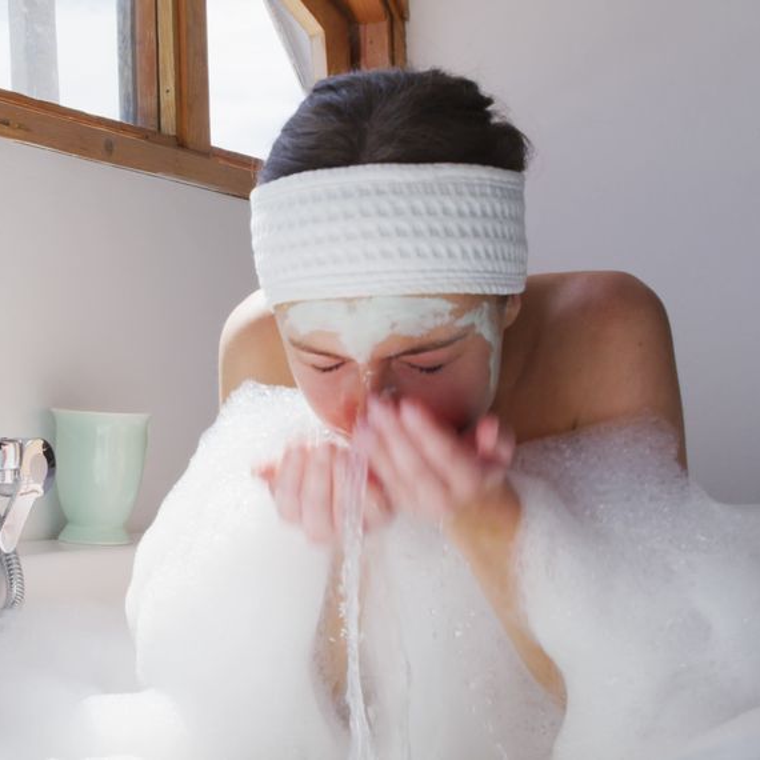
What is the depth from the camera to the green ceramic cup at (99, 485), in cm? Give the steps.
Edges: (99, 411), (99, 546)
Real span across the view ≈ 19.7 cm
Span in pixels = 546 − 411 = 135 px
Focal length ≈ 1130 px
Distance from the camera = focal length × real span / span in pixels = 1130 × 19.7 / 135 = 164.9 cm
